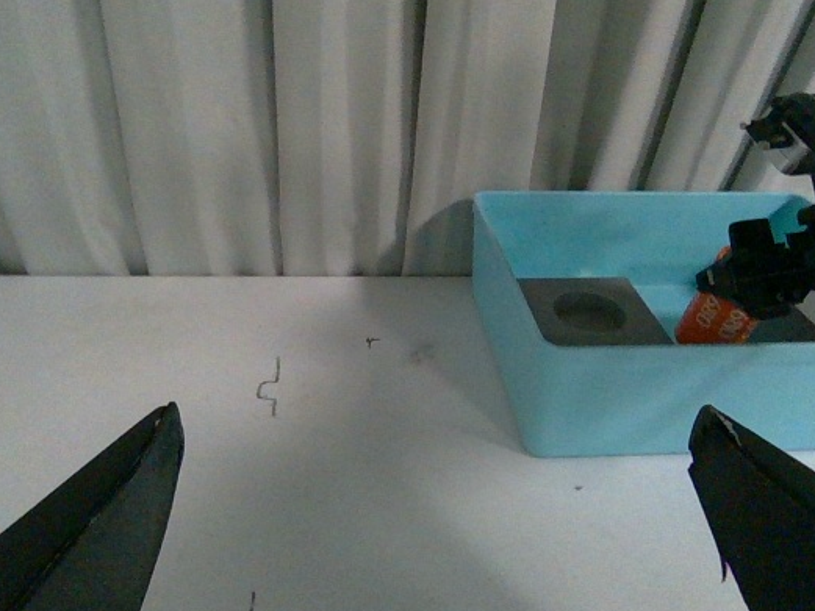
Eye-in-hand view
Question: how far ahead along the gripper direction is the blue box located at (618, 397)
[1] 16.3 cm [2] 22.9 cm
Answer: [2] 22.9 cm

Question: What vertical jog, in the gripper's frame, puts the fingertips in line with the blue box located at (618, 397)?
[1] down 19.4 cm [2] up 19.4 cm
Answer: [1] down 19.4 cm

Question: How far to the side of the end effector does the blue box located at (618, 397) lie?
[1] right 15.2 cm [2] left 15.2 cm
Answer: [1] right 15.2 cm

